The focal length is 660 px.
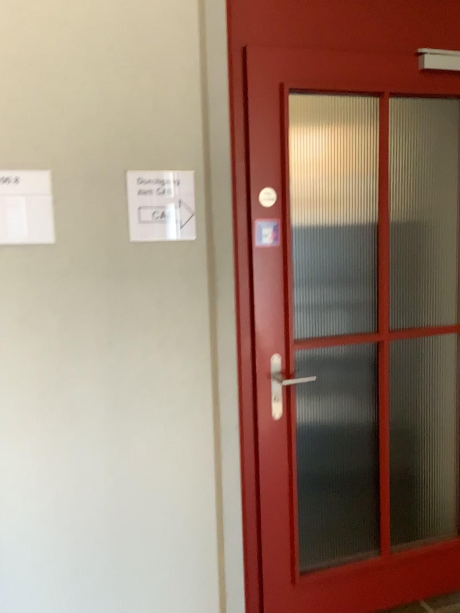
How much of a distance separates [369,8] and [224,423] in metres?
1.54

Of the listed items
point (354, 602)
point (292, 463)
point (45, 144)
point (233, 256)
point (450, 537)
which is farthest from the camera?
point (450, 537)

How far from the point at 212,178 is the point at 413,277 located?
1.24 m

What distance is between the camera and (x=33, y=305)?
6.54ft

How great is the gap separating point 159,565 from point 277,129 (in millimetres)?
1517

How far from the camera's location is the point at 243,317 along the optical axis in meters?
2.28

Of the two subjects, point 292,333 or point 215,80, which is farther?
point 292,333

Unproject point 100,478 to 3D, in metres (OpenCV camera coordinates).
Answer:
(-0.41, 0.55, 2.12)

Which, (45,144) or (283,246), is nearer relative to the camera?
(45,144)

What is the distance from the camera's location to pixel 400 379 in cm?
292

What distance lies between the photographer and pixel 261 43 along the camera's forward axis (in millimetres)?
2209

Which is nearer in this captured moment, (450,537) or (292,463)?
(292,463)

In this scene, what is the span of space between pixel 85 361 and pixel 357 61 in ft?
4.58

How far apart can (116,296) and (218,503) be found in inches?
31.4

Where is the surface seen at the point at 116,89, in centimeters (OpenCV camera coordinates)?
(-34, -65, 200)

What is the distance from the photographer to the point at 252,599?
2.44m

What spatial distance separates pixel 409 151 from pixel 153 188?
1318 millimetres

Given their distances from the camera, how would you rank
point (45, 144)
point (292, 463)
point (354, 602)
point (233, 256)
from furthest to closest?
point (354, 602) > point (292, 463) > point (233, 256) > point (45, 144)

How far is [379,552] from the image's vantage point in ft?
8.60

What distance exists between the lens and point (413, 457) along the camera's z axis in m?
2.96

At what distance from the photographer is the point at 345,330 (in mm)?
2768

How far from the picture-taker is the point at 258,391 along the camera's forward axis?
7.69ft

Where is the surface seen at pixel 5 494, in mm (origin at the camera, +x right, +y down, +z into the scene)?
(-680, 568, 2024)
